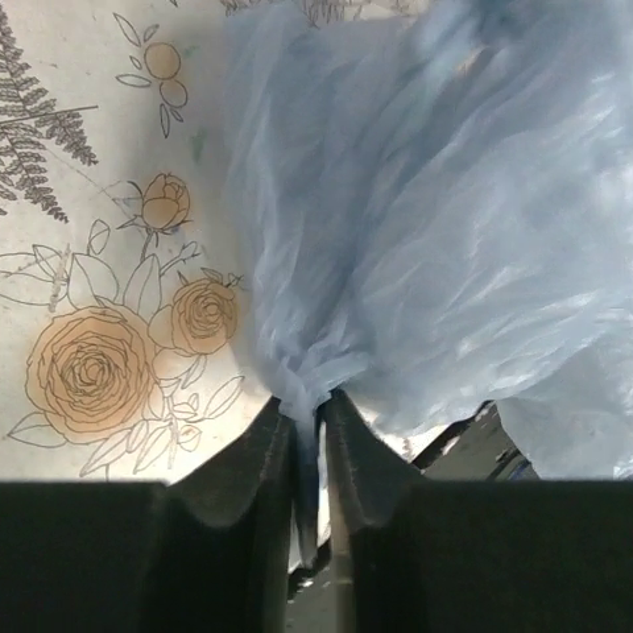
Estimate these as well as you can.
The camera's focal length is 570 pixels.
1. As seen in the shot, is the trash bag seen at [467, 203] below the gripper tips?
no
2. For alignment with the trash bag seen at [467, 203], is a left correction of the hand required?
no
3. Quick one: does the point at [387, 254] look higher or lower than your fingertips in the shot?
higher
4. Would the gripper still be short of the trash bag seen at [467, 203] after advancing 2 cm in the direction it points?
yes
